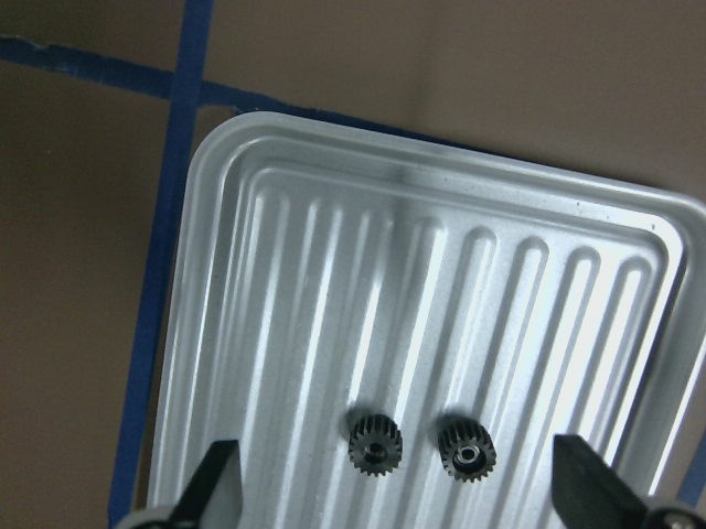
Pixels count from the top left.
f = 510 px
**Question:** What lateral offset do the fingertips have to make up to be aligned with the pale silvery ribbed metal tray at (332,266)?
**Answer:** 2.1 cm to the left

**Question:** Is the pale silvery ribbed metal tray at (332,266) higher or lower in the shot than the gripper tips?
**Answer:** higher

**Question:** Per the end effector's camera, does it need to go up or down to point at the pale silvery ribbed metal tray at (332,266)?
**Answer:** up

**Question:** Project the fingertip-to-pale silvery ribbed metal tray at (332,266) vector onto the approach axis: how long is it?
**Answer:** 4.5 cm

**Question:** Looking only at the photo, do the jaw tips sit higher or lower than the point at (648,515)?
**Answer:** higher

